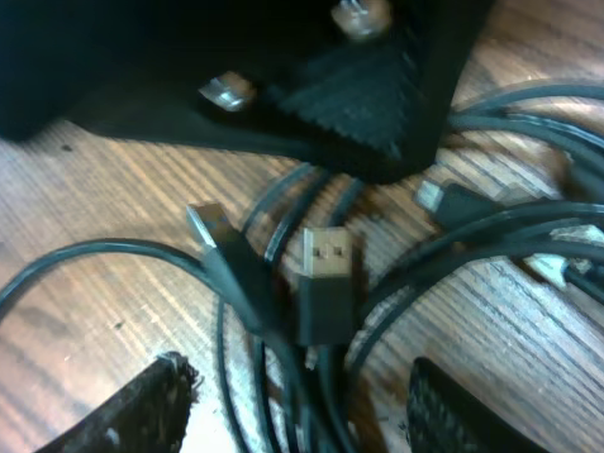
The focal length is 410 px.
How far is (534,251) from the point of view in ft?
0.323

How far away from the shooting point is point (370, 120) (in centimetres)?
8.6

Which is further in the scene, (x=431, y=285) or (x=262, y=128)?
(x=431, y=285)

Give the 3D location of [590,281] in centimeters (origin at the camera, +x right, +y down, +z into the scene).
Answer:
(7.0, 1.3, 9.8)

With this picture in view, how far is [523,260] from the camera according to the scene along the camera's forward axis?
4.29 inches

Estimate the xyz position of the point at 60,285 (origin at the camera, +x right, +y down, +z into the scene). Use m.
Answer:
(-0.092, 0.022, 0.156)

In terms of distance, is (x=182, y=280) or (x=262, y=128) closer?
(x=262, y=128)

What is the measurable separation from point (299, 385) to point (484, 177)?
7.8 cm

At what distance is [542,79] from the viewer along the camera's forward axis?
0.366 ft

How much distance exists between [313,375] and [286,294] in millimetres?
25

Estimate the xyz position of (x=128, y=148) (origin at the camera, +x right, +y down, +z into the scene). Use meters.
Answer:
(-0.064, -0.029, 0.152)

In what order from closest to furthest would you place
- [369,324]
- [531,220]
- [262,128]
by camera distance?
[262,128] → [531,220] → [369,324]

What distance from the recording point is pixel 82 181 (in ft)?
0.516

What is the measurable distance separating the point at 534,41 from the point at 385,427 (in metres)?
0.116

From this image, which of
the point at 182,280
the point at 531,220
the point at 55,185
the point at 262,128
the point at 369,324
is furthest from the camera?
the point at 55,185

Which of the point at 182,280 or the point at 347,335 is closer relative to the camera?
the point at 347,335

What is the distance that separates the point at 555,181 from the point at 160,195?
0.124m

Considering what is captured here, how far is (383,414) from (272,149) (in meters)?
0.083

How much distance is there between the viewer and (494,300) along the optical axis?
0.111 meters

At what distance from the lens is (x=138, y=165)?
15.0 centimetres

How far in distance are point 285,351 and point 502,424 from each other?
6.1 cm

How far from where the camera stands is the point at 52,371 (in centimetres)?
15.4

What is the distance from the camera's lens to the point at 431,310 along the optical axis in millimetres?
115
